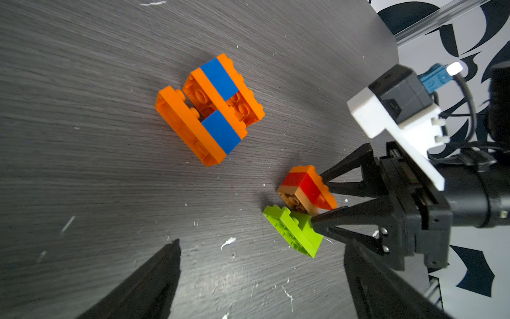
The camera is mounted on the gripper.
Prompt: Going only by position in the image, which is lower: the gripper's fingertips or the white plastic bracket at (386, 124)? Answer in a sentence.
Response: The gripper's fingertips are lower in the image.

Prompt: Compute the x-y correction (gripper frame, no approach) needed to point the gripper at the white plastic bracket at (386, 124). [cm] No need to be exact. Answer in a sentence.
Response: The sideways and vertical offset from the gripper's axis to the white plastic bracket at (386, 124) is 9 cm right and 5 cm up.

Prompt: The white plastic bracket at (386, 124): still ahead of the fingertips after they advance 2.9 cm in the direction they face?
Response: Yes

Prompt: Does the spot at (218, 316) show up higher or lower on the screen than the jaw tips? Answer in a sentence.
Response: In the photo, the spot at (218, 316) appears lower than the jaw tips.

